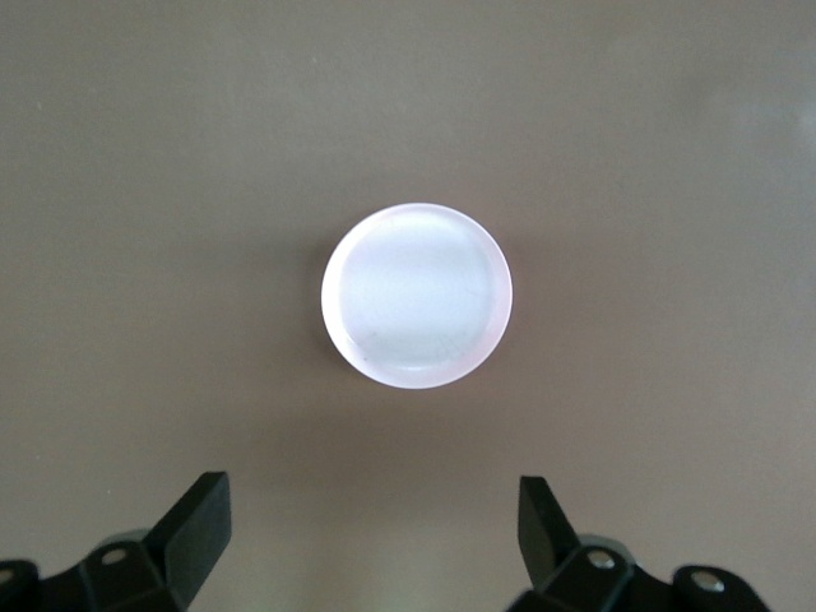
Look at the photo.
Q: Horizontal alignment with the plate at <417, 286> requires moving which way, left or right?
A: Right.
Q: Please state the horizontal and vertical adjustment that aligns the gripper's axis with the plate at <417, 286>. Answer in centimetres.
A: 2.0 centimetres right, then 4.3 centimetres up.
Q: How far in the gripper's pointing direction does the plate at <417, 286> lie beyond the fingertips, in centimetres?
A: 33.4 centimetres.
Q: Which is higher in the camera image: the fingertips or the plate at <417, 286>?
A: The plate at <417, 286>.
